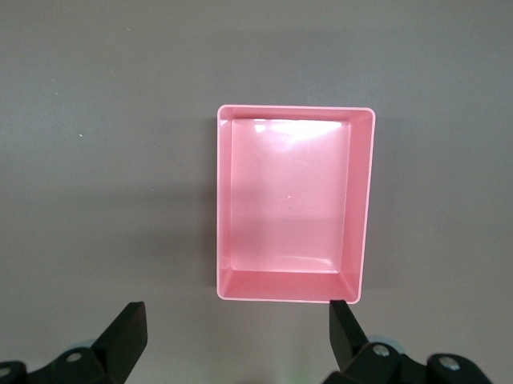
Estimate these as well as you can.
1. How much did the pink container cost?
I can't tell its price from the photo.
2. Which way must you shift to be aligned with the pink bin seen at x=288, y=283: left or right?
right
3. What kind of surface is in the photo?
A plain, smooth grey surface
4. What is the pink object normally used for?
Holding or storing small items
